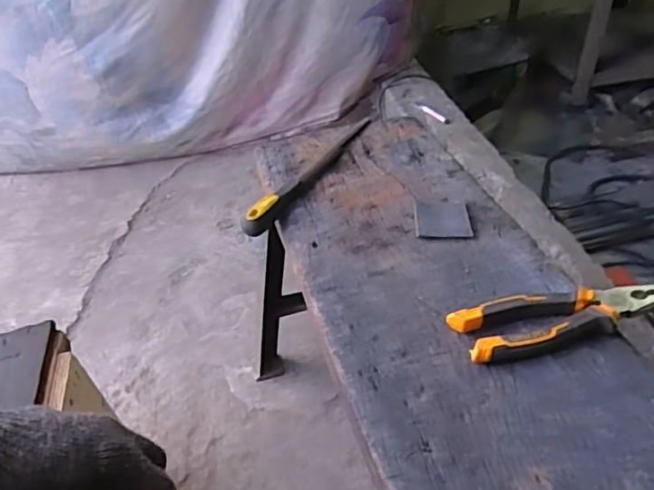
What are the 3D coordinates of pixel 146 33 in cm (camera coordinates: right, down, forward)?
(-44.3, -52.1, 139.4)

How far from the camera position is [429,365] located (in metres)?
0.51

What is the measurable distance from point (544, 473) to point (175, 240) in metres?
1.08

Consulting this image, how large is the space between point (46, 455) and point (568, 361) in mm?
404

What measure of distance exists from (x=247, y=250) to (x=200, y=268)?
110 mm

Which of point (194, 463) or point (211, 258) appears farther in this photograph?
point (211, 258)

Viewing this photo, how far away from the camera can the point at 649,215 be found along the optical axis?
1661 millimetres

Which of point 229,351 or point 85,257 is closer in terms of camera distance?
point 229,351

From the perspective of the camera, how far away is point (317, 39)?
1.50 meters

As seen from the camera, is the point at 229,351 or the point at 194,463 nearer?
the point at 194,463

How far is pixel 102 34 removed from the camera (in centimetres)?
132.0

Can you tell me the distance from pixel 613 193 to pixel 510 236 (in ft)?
4.42

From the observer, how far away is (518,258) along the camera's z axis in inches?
23.77

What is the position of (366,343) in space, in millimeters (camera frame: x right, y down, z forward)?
(35, 89, 529)

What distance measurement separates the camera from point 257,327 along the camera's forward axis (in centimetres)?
107.8

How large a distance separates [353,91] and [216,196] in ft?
1.55

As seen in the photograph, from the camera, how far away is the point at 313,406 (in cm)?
95.4

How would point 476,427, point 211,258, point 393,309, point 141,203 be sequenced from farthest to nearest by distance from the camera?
point 141,203
point 211,258
point 393,309
point 476,427

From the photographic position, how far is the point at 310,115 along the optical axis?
1597 millimetres

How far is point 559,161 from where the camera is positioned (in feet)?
6.34

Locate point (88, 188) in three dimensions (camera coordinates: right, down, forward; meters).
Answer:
(-0.649, -0.155, 1.534)

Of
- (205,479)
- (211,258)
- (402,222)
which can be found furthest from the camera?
(211,258)

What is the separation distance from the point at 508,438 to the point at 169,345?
76.8cm
